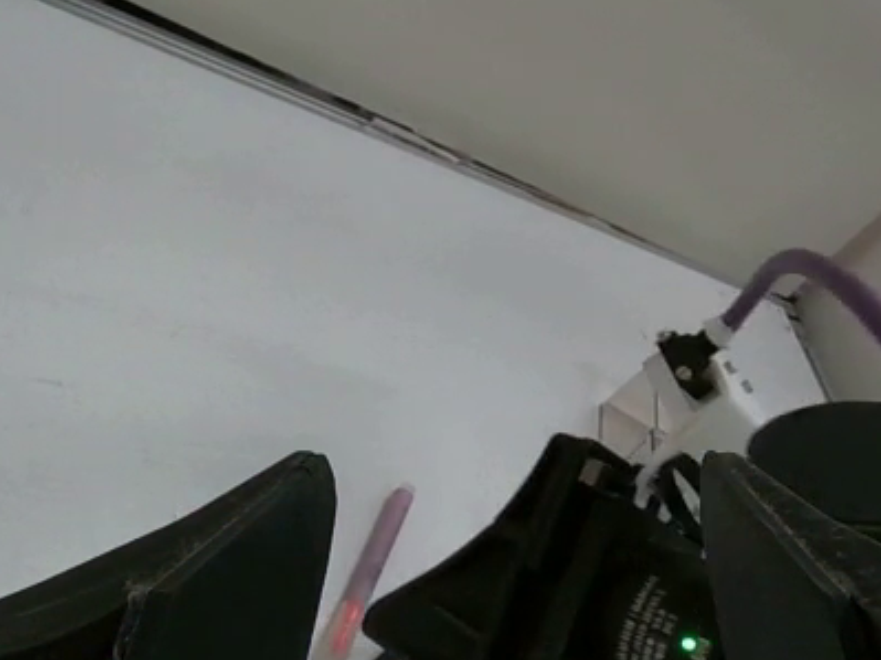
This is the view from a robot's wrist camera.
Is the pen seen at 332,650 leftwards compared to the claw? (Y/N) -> Y.
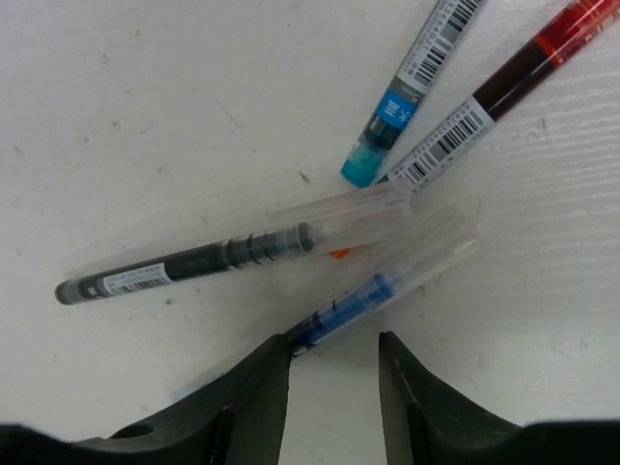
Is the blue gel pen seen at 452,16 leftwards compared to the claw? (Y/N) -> N.
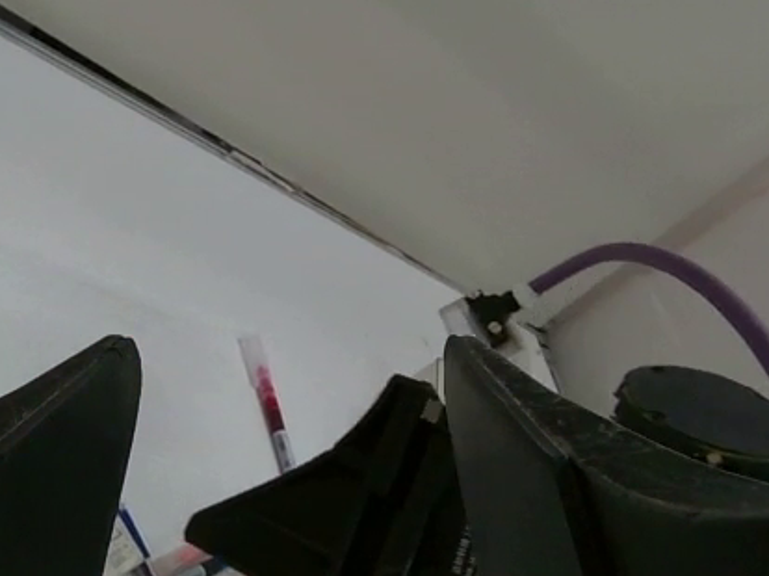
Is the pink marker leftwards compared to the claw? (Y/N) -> Y.
